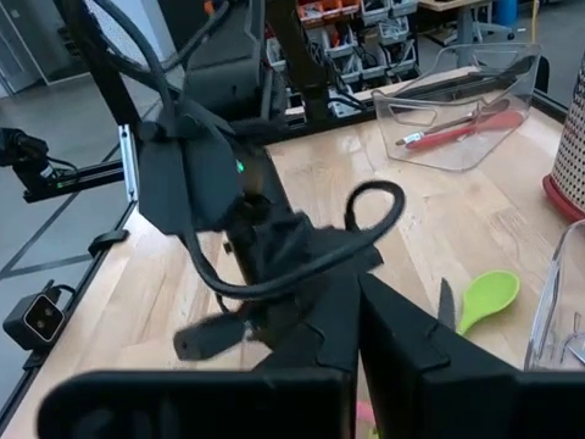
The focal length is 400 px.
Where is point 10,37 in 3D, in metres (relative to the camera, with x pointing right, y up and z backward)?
(-3.513, 2.276, -5.140)

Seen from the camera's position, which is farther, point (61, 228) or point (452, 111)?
point (61, 228)

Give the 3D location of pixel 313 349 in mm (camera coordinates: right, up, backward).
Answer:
(4, -21, -64)

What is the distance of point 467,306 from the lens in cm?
34.4

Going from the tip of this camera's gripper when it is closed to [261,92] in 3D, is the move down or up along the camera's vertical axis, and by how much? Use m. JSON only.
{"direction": "up", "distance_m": 0.114}

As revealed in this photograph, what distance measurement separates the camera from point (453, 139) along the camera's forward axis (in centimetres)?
62.6

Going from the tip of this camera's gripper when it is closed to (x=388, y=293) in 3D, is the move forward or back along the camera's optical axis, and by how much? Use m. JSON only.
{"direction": "back", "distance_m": 0.020}

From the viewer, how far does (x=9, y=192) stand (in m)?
3.574

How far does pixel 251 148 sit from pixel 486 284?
0.248 m

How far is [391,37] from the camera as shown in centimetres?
229.1

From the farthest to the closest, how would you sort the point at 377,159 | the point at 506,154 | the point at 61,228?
the point at 61,228 > the point at 377,159 > the point at 506,154

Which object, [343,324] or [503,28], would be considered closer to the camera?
[343,324]

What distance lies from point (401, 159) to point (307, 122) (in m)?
0.243

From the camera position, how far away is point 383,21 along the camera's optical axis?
2.259m

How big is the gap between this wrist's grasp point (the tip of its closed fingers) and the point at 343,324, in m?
0.036

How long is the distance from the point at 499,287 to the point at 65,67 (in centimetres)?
639.2

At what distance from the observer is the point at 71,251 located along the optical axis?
7.985 ft

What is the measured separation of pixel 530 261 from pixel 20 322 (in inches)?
21.15

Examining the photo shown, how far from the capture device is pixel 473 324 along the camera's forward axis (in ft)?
1.098

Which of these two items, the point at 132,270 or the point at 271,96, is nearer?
the point at 271,96

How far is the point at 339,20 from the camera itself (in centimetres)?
236.5

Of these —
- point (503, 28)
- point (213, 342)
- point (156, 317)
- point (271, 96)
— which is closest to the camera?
point (213, 342)

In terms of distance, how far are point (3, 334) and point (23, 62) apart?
472.2 cm

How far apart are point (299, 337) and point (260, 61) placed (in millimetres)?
277

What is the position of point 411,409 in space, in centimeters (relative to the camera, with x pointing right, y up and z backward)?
(1.9, -3.0, -6.1)

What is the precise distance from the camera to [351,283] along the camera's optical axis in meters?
0.096

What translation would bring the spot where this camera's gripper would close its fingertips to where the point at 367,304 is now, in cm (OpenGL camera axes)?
(-0.1, 0.1, 2.3)
